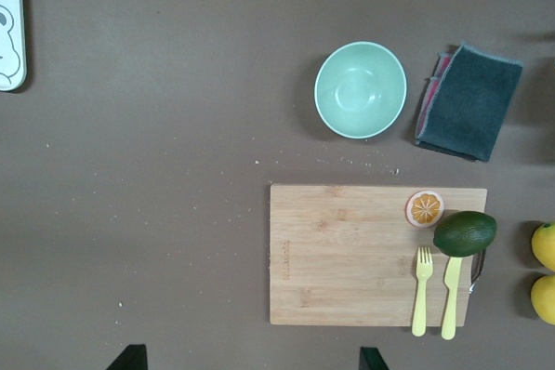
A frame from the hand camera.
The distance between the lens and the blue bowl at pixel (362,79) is 49.7 centimeters.
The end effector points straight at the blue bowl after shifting 12.8 centimeters to the right and 22.1 centimeters up.
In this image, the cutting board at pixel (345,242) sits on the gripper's right.
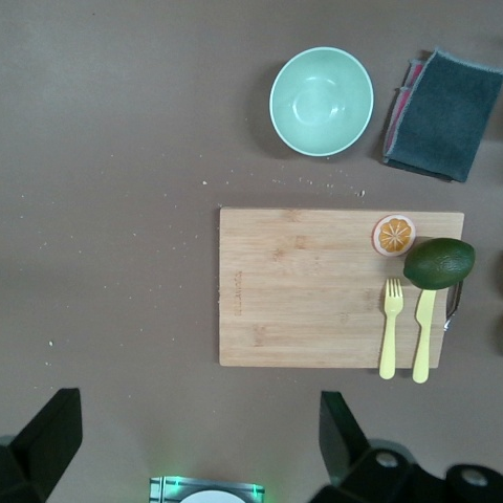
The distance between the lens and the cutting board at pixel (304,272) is 56.5 centimeters.
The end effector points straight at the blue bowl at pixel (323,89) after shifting 12.8 centimeters to the right and 22.1 centimeters up.
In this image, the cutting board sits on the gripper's right.
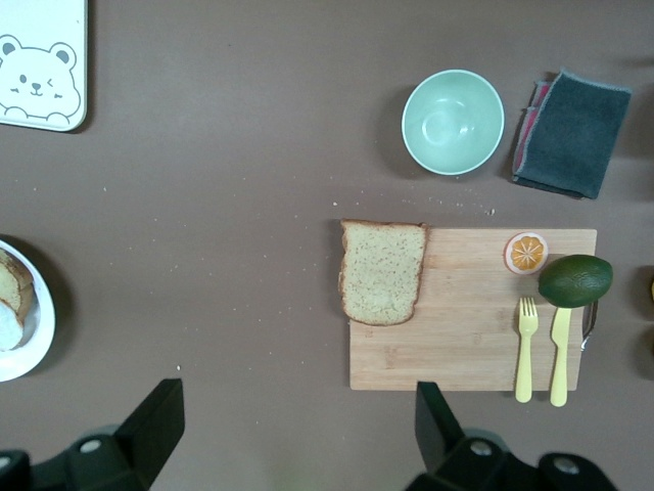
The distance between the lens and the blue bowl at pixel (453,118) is 49.9 centimeters.
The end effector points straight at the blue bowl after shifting 17.1 centimeters to the right and 18.3 centimeters up.
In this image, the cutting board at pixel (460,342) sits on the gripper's right.
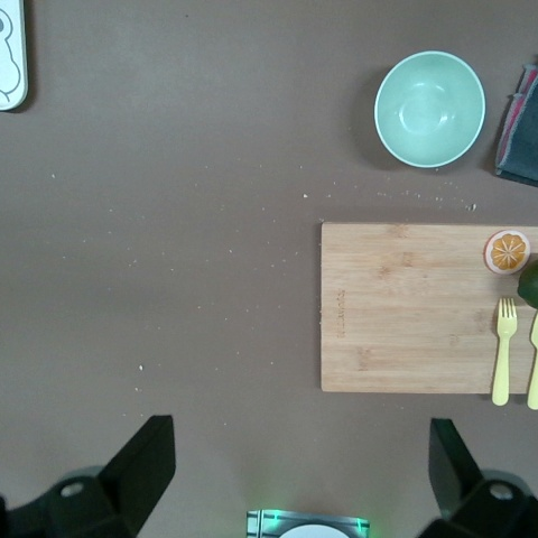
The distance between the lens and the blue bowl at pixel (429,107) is 50.5 centimeters.
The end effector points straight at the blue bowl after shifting 12.5 centimeters to the right and 21.0 centimeters up.
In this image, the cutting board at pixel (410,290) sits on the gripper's right.
